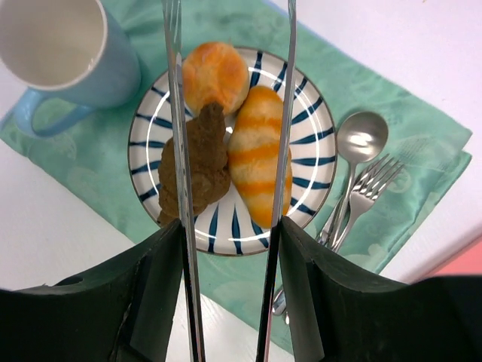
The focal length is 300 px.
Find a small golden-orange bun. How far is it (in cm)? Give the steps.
Position in the image: (215, 69)
Endpoints: (183, 78), (248, 78)
Size in pixels = 248 − 183 = 65 px
Real size ≈ 5.9 cm
Distance = focal length × real size ÷ size in pixels = 300 × 5.9 ÷ 65 = 27.2 cm
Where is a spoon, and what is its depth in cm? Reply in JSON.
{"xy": [362, 136], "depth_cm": 28.3}
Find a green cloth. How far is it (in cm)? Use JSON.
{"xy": [86, 158], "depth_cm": 29.9}
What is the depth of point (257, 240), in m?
0.292
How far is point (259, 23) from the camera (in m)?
0.294
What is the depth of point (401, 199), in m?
0.288
